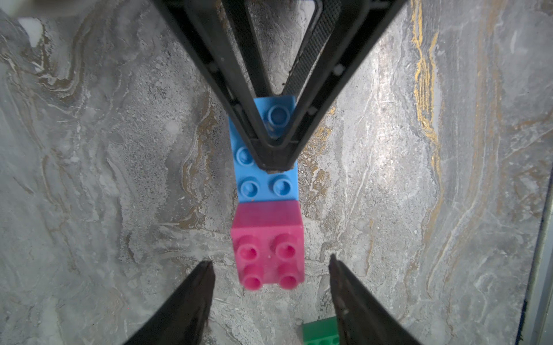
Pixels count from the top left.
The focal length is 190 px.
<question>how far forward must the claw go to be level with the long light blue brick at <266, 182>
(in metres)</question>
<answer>Around 0.016 m forward.</answer>
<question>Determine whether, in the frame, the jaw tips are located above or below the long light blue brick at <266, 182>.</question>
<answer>In the frame, the jaw tips are below the long light blue brick at <266, 182>.</answer>
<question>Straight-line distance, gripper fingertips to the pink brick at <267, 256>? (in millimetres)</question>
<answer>It measures 20 mm.</answer>
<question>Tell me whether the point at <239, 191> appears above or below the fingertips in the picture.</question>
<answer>The point at <239, 191> appears above the fingertips in the picture.</answer>
